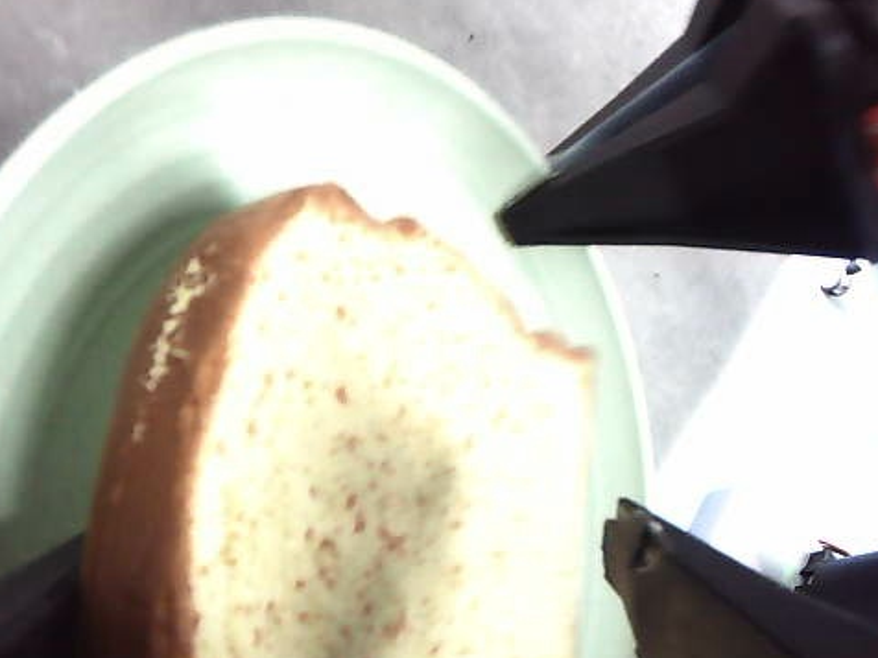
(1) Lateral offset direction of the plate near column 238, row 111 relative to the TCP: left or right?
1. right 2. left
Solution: 2
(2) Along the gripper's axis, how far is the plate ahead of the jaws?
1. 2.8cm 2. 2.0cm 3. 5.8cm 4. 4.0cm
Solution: 3
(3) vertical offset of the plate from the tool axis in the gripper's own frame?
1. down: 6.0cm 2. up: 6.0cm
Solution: 2
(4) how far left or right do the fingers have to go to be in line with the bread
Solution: Left: 0.5cm
